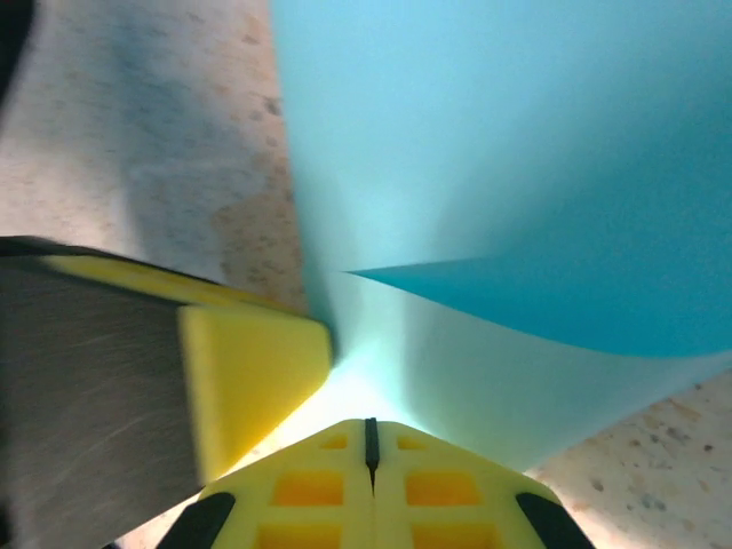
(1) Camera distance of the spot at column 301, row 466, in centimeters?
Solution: 7.0 centimeters.
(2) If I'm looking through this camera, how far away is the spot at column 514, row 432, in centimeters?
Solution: 9.0 centimeters.
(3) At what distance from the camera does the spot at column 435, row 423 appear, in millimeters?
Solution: 102 millimeters.
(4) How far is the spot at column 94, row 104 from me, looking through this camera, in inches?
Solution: 6.2 inches.
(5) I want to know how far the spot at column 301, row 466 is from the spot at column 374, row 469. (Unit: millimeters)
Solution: 12 millimeters.
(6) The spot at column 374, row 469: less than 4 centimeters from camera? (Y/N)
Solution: N.
